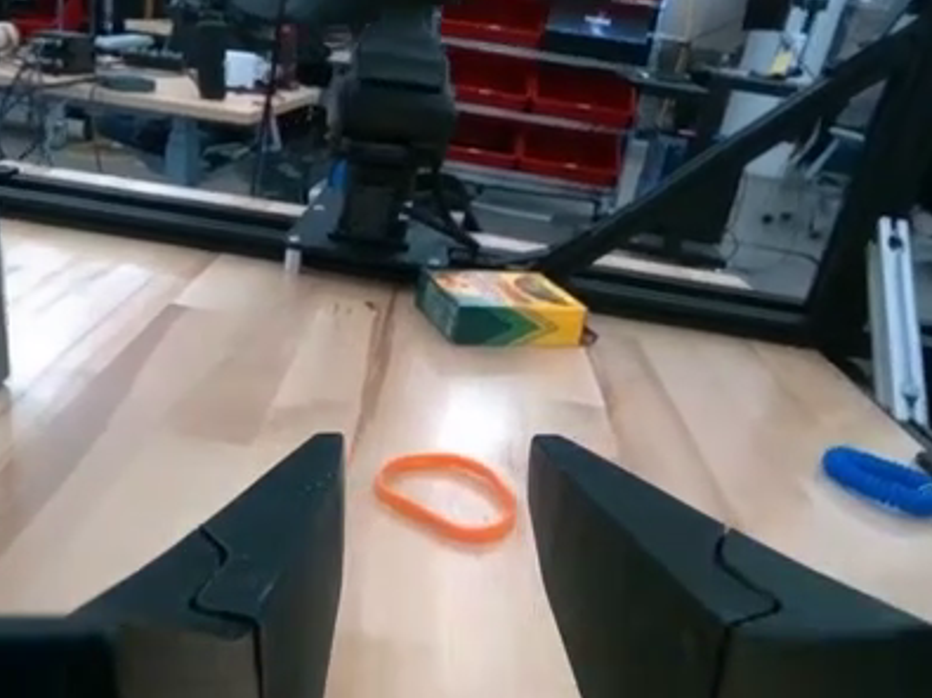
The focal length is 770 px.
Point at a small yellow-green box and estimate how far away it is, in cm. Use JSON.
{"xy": [494, 307], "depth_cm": 50.0}
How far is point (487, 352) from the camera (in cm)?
49.6
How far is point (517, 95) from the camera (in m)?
3.925
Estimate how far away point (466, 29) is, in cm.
383.4
